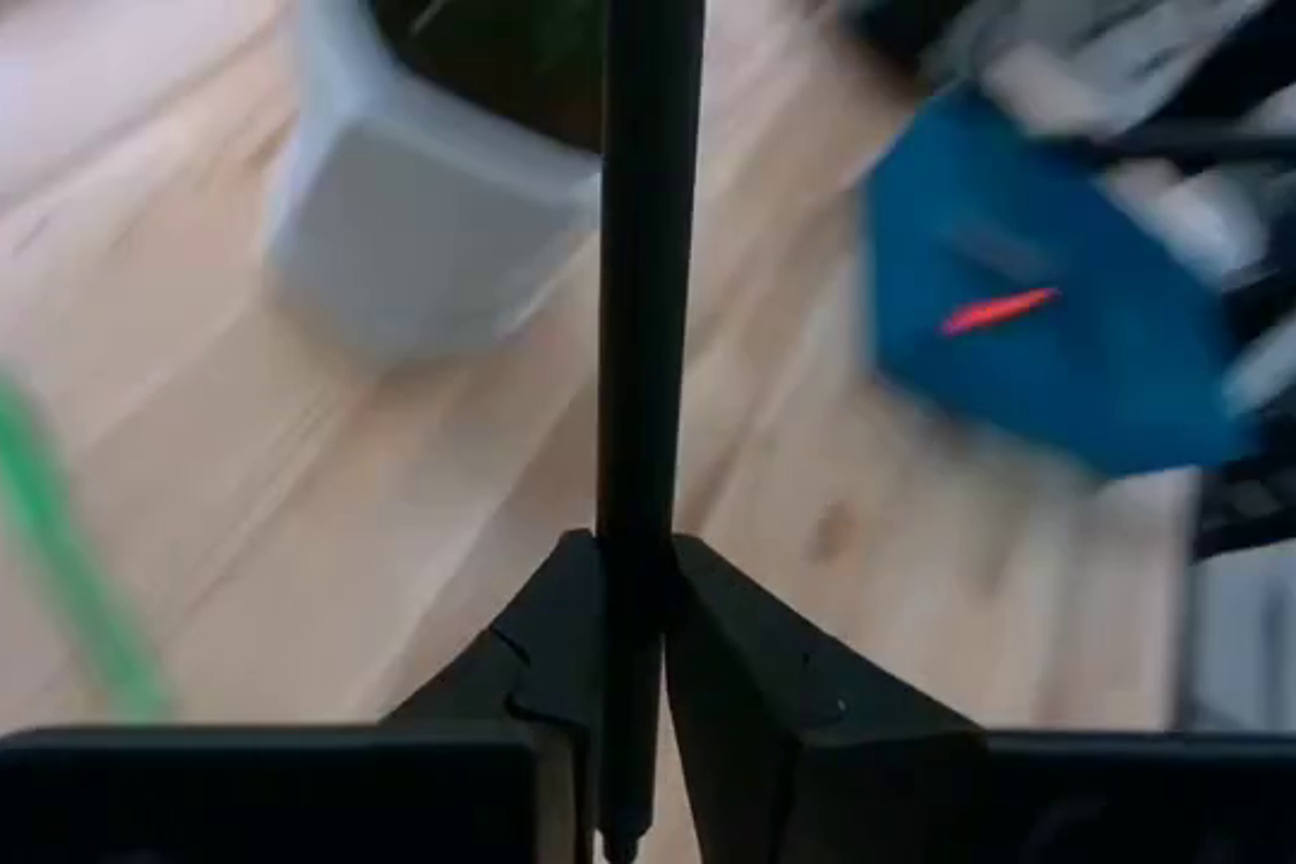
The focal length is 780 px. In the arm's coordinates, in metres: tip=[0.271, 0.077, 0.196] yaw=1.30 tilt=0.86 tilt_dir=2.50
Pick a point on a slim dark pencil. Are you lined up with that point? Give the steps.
Slim dark pencil: at (646, 286)
Going straight down, the gripper lands at: (375, 715)
Gap right in the image: about -0.015 m, ignoring height (the point only appears right of the landing spot because of the viewpoint)
Gap up in the image: about 0.024 m
Image right, in the arm's axes = (cos(yaw), sin(yaw)) = (cos(1.30), sin(1.30)) = (0.267, 0.964)
Image up, in the arm's axes = (-sin(yaw), cos(yaw)) = (-0.964, 0.267)
Move = gap right * image right + gap up * image up = -0.015 * (0.267, 0.964) + 0.024 * (-0.964, 0.267) = (-0.027, -0.008) m
New position = tip + move = (0.271, 0.077) + (-0.027, -0.008) = (0.244, 0.069) m
Length of the move = sqrt((-0.027)^2 + (-0.008)^2) = 0.028 m
Lined up (within 0.02 m)? 0.028 >= 0.02, so no
